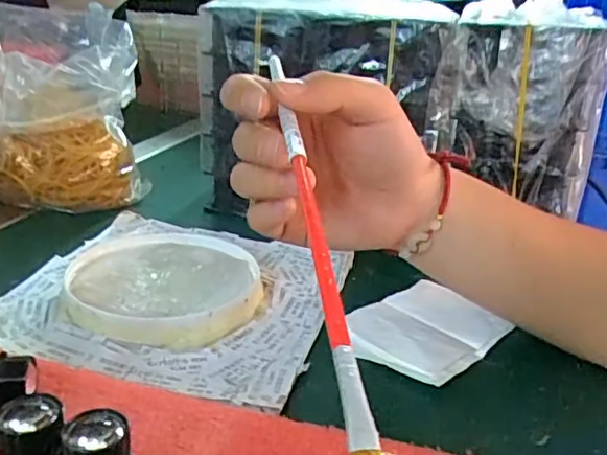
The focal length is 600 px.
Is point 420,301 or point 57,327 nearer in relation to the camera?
point 57,327

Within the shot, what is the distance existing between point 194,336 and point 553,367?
0.665ft

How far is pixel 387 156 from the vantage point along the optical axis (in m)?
0.290

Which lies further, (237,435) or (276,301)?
(276,301)

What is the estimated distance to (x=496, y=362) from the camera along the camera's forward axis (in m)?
0.345

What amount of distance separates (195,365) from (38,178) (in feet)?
0.847

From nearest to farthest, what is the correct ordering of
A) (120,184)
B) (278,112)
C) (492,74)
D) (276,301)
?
(278,112)
(276,301)
(492,74)
(120,184)

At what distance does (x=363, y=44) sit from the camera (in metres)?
0.446

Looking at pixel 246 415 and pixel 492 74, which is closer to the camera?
pixel 246 415

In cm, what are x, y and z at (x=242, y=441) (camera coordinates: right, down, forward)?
(-2.6, 9.2, 26.1)

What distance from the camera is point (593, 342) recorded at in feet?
1.094

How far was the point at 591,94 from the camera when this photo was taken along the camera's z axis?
1.385ft

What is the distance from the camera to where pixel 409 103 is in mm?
454

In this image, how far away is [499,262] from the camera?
321mm

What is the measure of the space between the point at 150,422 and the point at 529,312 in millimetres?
206

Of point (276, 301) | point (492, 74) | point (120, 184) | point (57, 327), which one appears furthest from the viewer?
point (120, 184)

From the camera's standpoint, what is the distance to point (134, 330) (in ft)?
1.080

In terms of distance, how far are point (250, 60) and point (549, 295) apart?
0.281 m

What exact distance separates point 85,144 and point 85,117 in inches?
0.97

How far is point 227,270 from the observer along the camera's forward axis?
1.304ft

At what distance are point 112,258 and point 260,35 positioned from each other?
205mm

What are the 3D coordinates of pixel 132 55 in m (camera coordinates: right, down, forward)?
(-0.152, -0.152, 0.531)

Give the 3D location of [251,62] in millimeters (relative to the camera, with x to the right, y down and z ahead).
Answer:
(-41, -130, 472)
